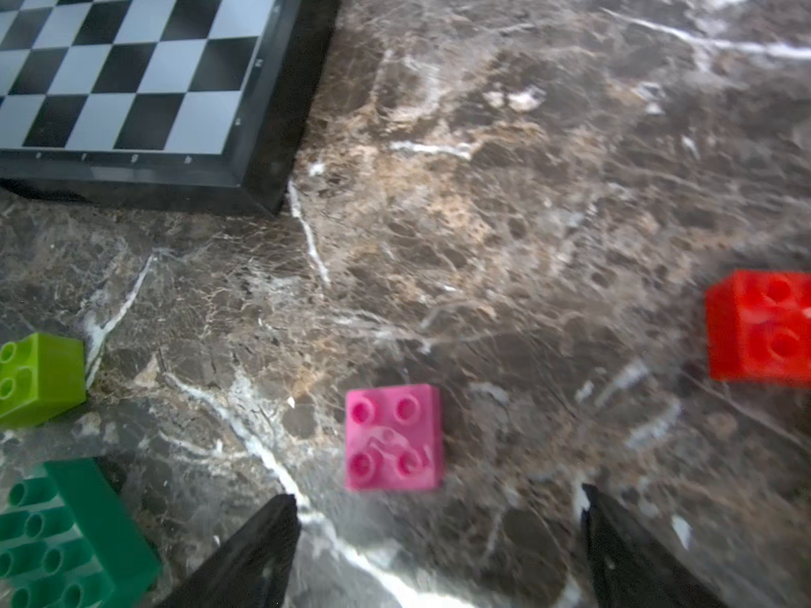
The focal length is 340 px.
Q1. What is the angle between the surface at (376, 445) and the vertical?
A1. 82 degrees

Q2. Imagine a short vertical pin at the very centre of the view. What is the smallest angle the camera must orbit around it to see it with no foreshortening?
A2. 67 degrees

